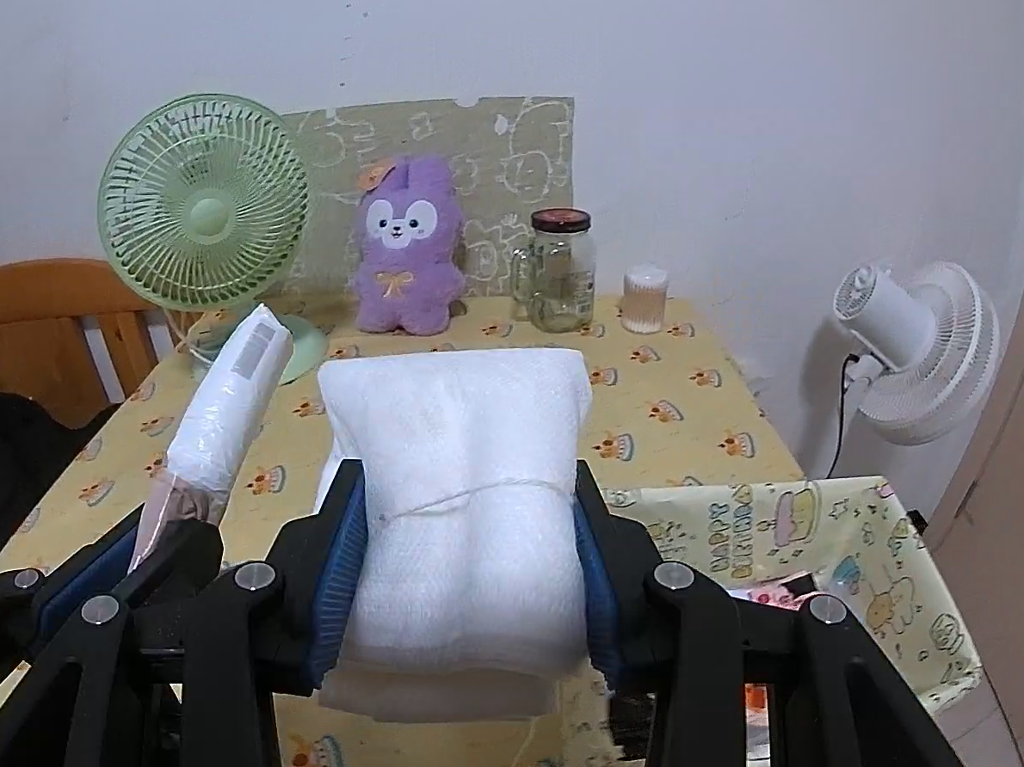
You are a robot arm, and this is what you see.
how wide is the purple plush at (410, 258), more than 300 millimeters?

No

What is the maximum extent of the purple plush at (410, 258) (mm)? Tell me briefly.

233 millimeters.

What's the camera depth reading for the table at (681, 404) (mm)? Tell me briefly.

It's about 498 millimeters away.

Please give distance of the box at (836, 550) from the purple plush at (410, 258). In mm, please. Tell me briefly.

Close to 538 millimeters.

